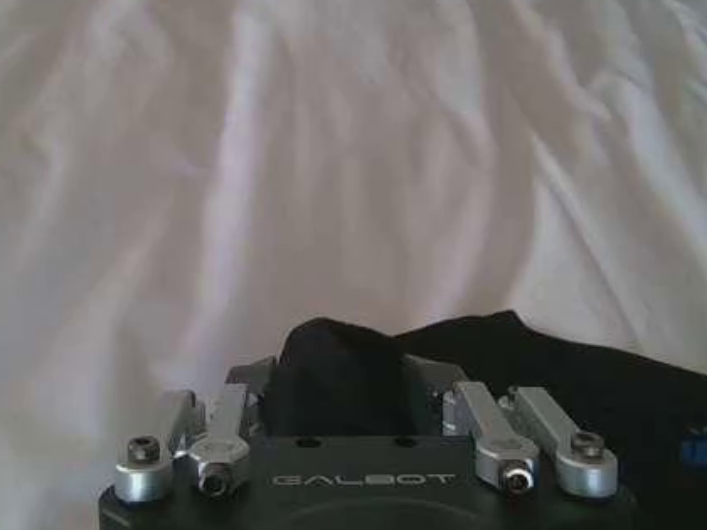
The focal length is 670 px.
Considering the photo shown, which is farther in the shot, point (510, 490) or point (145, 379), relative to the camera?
point (145, 379)

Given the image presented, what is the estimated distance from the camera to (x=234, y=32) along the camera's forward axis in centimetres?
46.8

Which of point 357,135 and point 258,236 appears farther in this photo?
point 357,135

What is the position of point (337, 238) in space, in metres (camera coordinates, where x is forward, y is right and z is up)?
(0.342, -0.009, 0.014)

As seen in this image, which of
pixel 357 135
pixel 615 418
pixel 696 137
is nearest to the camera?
pixel 615 418

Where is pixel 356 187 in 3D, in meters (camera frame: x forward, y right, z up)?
(0.373, 0.001, 0.044)

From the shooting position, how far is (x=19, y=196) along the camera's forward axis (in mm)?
288

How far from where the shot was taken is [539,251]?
37.3 centimetres

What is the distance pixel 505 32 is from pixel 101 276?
469mm

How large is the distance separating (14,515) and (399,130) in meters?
0.308

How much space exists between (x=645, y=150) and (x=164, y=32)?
36.0cm

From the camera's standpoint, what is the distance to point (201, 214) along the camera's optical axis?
32.4 centimetres

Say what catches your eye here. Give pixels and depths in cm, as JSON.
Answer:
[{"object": "shirt", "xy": [574, 389], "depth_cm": 30.5}]

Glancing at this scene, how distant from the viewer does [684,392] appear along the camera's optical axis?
31.2 centimetres

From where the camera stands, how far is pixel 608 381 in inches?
12.18

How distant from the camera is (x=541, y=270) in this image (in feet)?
1.191

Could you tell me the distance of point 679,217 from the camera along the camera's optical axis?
44.7 centimetres

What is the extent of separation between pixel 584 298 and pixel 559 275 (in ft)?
0.060
